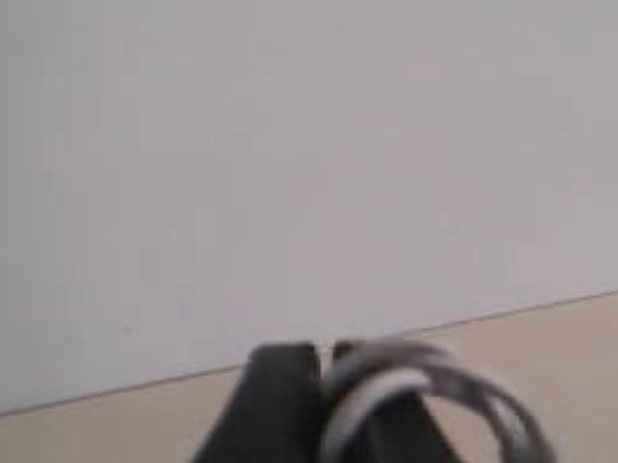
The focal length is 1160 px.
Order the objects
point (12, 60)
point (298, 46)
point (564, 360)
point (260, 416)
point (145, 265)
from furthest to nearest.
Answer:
point (564, 360)
point (145, 265)
point (298, 46)
point (12, 60)
point (260, 416)

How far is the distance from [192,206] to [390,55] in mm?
128

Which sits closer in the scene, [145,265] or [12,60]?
[12,60]

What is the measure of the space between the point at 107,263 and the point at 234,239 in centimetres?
7.1

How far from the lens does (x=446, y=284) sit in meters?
0.746

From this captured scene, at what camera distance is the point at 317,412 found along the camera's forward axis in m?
0.102

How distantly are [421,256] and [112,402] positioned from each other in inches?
7.98

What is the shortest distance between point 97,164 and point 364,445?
0.468 m

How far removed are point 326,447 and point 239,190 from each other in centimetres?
50.6

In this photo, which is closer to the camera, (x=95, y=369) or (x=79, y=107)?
(x=79, y=107)

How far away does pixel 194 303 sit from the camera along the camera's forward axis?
64.4cm

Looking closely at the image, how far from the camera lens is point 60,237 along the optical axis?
1.861 ft

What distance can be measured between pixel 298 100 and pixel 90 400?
8.03 inches

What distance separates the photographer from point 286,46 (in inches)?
21.89

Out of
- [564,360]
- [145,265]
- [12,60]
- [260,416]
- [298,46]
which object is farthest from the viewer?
[564,360]

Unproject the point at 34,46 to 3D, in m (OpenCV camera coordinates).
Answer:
(-0.117, -0.079, 0.491)

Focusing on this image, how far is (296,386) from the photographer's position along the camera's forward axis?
10.5 centimetres

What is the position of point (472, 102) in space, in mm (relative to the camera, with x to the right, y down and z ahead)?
(92, -72, 646)

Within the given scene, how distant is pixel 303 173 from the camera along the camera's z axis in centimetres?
61.9

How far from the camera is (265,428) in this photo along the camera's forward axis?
0.098 m

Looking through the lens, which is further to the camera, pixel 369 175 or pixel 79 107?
pixel 369 175

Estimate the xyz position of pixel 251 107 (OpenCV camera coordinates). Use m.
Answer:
(-0.029, -0.061, 0.571)

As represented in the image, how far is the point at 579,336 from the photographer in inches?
31.52
